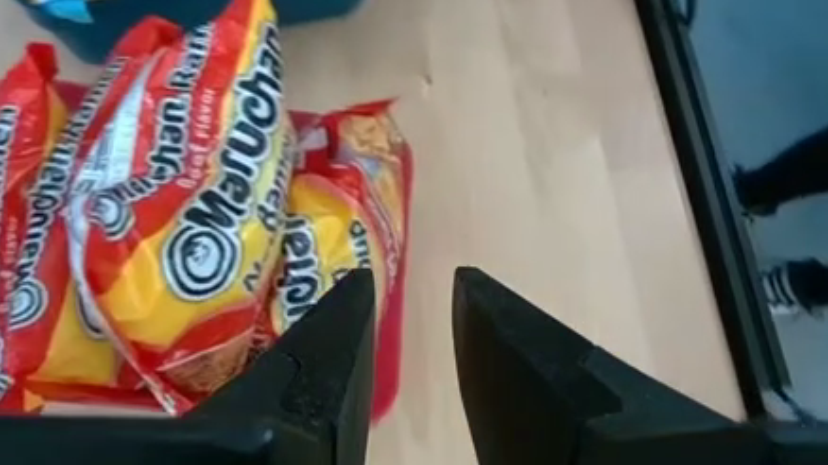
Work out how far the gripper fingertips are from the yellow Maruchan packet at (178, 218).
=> The fingertips are 8.1 centimetres from the yellow Maruchan packet at (178, 218).
